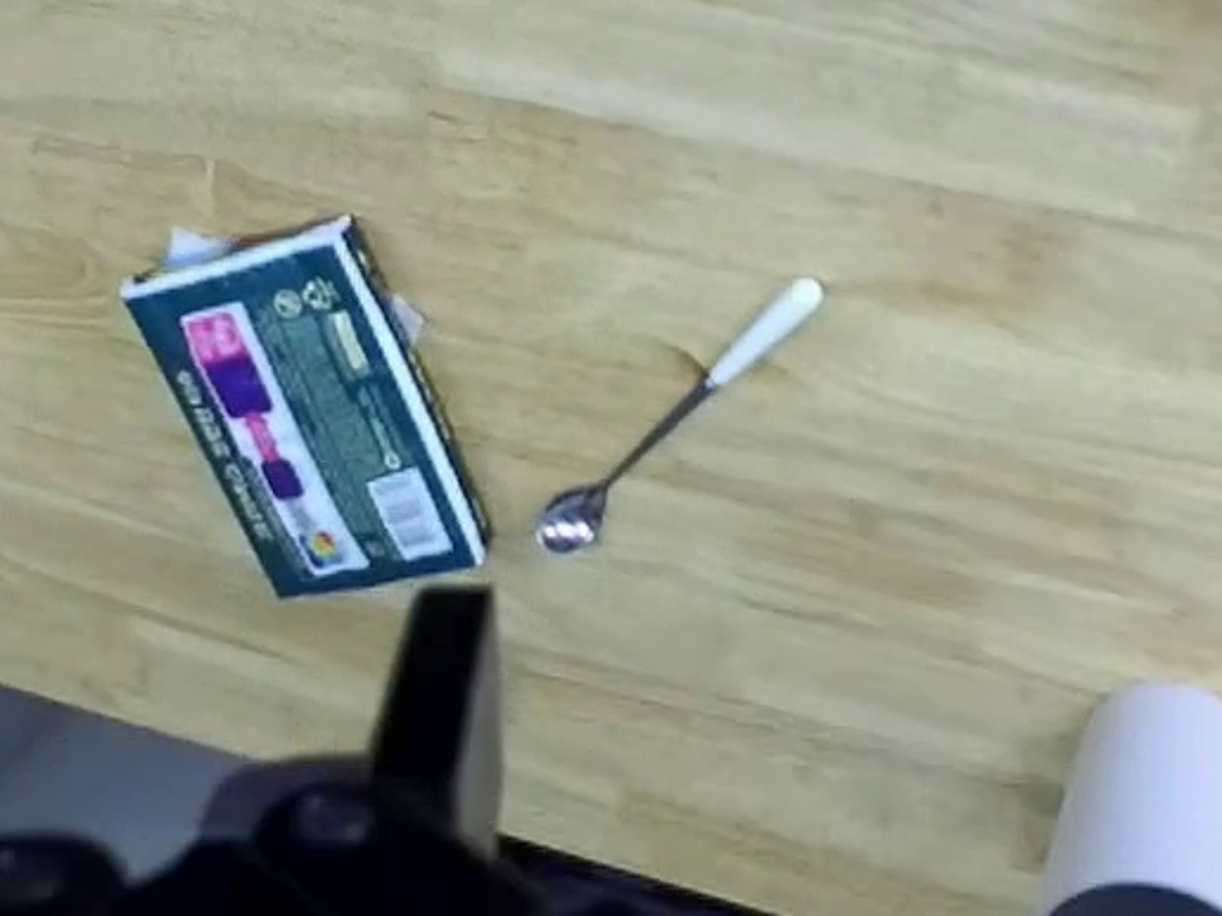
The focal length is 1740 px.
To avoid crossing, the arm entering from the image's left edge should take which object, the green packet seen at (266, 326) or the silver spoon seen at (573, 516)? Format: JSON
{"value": "the green packet"}
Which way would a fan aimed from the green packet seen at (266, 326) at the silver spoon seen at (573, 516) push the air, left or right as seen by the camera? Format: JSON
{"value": "right"}
